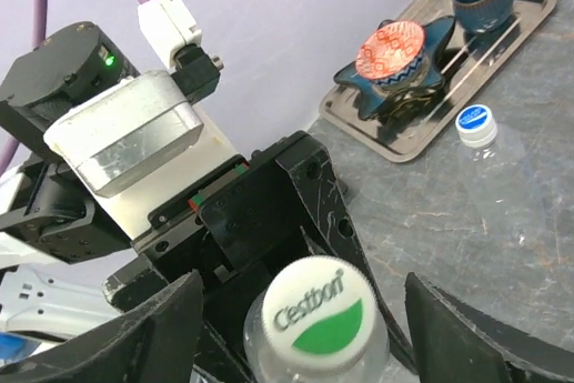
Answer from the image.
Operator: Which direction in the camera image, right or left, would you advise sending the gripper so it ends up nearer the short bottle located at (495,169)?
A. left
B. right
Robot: B. right
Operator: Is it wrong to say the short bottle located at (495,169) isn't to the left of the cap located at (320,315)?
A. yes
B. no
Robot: B. no
